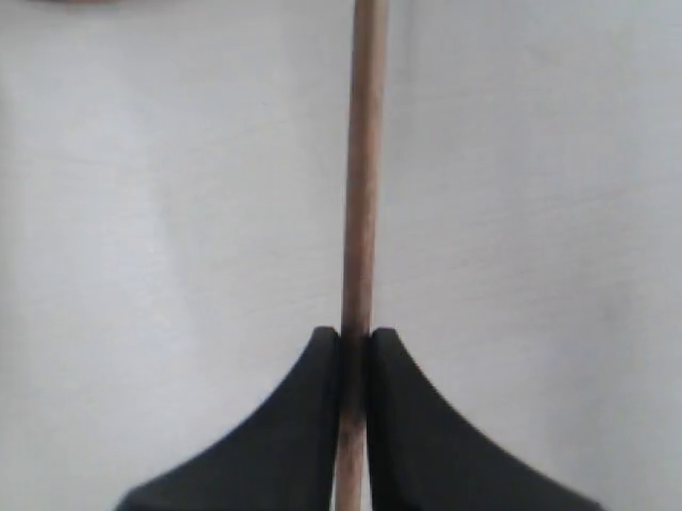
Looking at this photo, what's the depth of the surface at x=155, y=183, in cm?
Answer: Approximately 17.9cm.
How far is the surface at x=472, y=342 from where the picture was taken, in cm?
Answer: Approximately 21.4cm.
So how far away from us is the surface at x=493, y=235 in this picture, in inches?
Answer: Approximately 8.0in.
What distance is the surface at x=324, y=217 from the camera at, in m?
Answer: Approximately 0.191m.
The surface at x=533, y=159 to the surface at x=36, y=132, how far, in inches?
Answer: Approximately 6.7in.
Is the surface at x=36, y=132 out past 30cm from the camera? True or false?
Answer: False.
